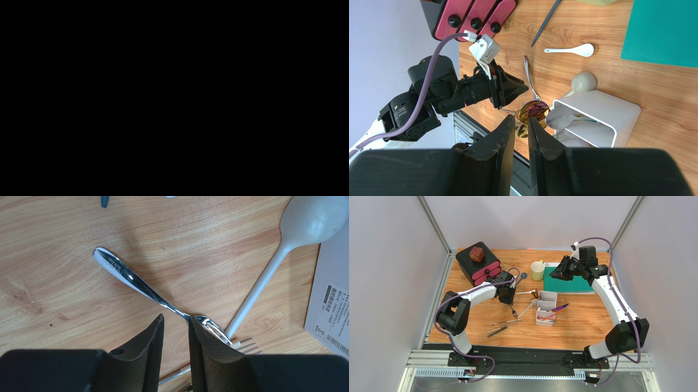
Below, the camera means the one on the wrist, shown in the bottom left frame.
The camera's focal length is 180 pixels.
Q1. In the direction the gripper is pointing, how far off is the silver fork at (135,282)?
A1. 2.4 centimetres.

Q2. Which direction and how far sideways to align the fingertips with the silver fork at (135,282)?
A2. Estimate: 3.5 centimetres to the left.

